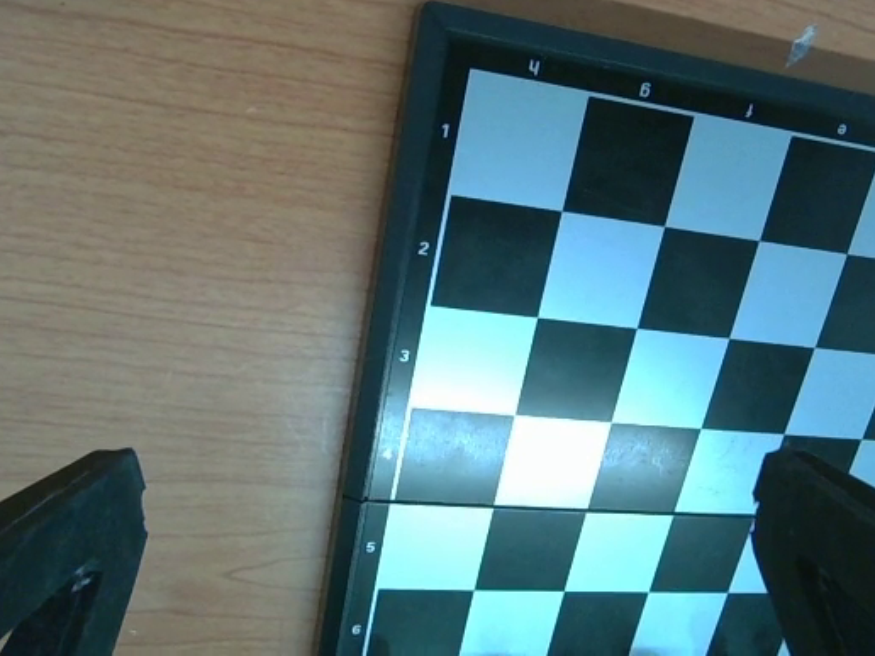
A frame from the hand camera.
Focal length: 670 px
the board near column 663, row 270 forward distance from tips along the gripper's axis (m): 0.10
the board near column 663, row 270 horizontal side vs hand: right
